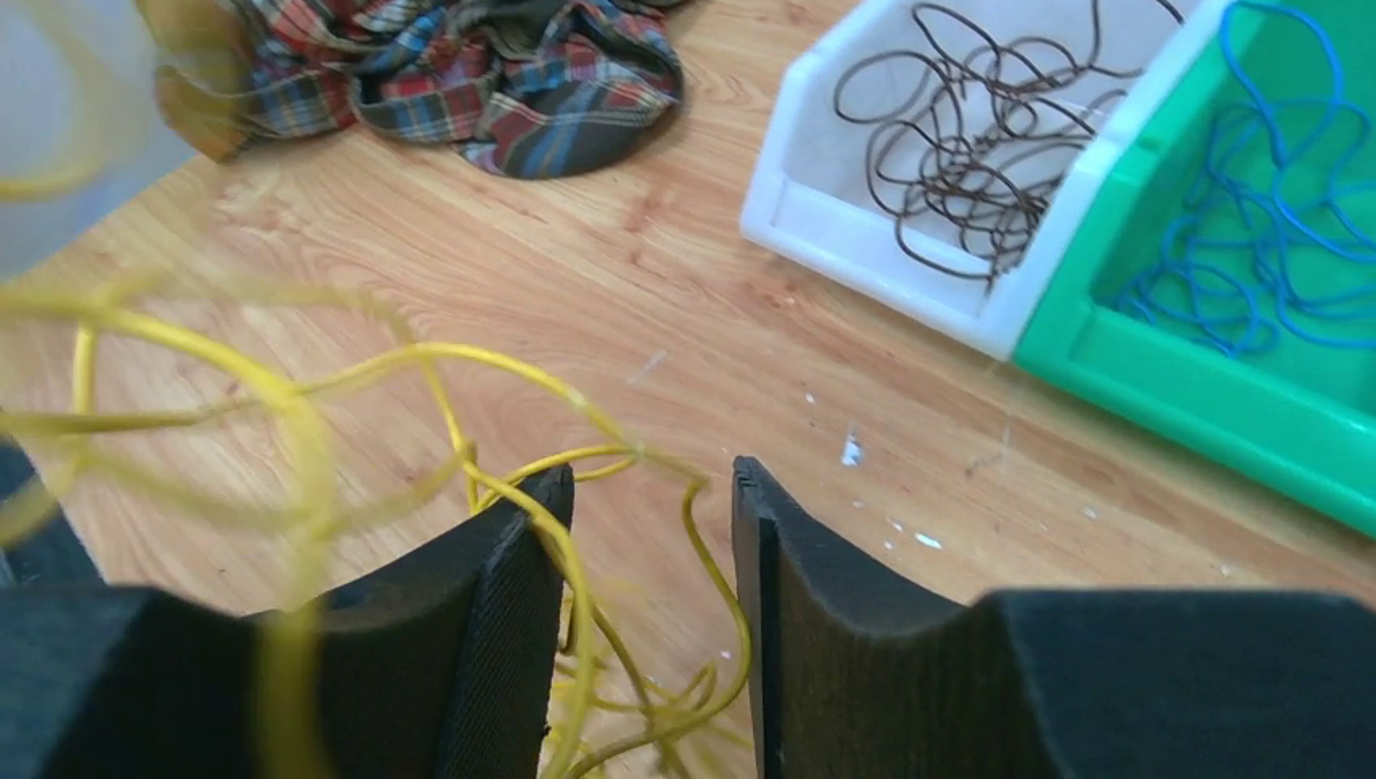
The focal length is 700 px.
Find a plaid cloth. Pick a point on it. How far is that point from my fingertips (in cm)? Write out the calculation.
Where the fingertips would meet: pixel (653, 477), depth ≈ 14.9 cm
Plaid cloth: pixel (537, 81), depth ≈ 39.6 cm
Ahead = object depth − fingertip depth = 39.6 − 14.9 = 24.7 cm
Right of the fingertips ≈ -7.6 cm
Down from the fingertips ≈ -19.2 cm
Distance = √(ahead² + right² + down²) = √(24.7² + (-7.6)² + (-19.2)²) = 32.2 cm
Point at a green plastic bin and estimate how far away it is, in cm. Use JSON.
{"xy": [1272, 413], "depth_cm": 19.8}
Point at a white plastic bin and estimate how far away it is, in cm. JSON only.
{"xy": [815, 218], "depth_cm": 27.4}
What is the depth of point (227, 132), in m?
0.43
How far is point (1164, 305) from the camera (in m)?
0.27
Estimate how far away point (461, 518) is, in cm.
27.7
